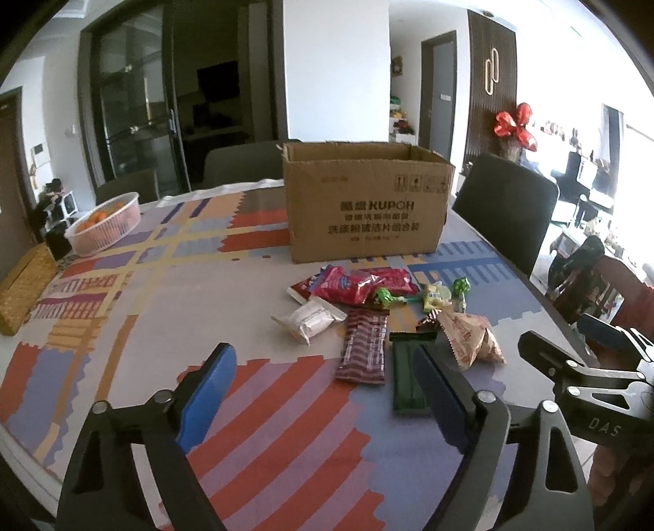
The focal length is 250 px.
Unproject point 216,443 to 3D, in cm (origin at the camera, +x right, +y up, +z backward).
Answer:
(-9.2, -14.2, -16.6)

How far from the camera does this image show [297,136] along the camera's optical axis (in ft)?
4.20

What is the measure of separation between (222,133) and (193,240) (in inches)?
119.76

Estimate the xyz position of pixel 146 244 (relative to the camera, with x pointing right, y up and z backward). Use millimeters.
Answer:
(-383, 73, -443)

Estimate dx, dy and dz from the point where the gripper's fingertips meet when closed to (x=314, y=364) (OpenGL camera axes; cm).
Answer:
(-0.9, -5.0, -10.4)

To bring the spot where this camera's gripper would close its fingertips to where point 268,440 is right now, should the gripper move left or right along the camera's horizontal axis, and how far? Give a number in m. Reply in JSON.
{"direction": "left", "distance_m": 0.046}

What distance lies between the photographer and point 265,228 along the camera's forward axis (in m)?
0.46

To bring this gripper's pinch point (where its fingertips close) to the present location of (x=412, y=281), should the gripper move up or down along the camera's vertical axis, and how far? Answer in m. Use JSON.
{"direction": "up", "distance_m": 0.030}

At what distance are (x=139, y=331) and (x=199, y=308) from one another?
9.3 centimetres

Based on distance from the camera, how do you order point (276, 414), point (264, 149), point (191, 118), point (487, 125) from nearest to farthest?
1. point (276, 414)
2. point (264, 149)
3. point (487, 125)
4. point (191, 118)

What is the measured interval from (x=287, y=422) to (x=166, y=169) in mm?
1841

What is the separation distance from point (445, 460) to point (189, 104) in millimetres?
4012

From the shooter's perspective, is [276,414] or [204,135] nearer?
[276,414]

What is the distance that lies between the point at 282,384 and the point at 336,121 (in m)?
1.43

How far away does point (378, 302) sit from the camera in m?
0.28

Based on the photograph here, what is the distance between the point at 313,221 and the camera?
321 millimetres

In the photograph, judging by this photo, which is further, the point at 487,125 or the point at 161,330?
the point at 487,125

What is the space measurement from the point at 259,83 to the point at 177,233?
130.6cm

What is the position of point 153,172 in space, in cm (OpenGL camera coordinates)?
(-61.5, 37.9, -69.6)

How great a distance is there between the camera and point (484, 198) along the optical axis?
27.78 inches

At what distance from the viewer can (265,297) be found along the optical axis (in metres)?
0.31

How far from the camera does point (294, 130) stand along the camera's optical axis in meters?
1.26

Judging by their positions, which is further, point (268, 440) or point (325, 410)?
point (325, 410)

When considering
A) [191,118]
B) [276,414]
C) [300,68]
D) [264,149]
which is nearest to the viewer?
[276,414]

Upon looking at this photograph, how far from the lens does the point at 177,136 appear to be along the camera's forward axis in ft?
4.06

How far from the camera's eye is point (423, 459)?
0.15 m

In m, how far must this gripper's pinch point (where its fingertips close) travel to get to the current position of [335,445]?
0.11
